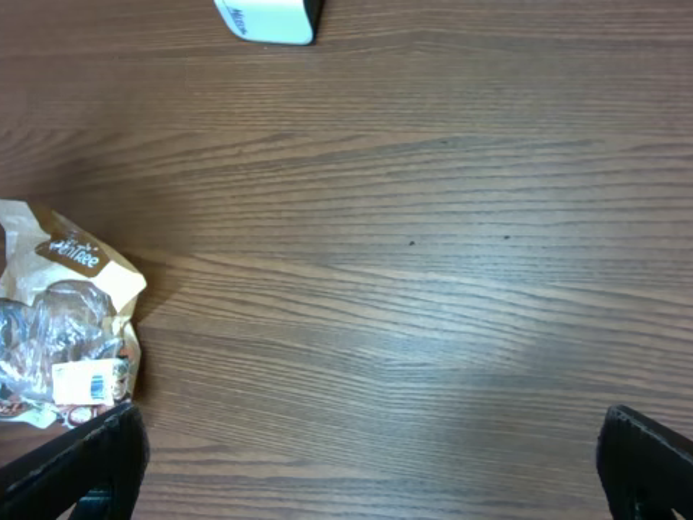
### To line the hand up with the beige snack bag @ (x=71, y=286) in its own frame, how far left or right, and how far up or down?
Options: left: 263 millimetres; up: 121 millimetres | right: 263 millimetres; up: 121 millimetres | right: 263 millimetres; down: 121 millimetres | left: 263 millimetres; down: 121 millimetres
left: 263 millimetres; down: 121 millimetres

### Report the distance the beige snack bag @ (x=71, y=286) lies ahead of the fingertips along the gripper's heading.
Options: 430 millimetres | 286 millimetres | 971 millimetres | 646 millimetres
286 millimetres

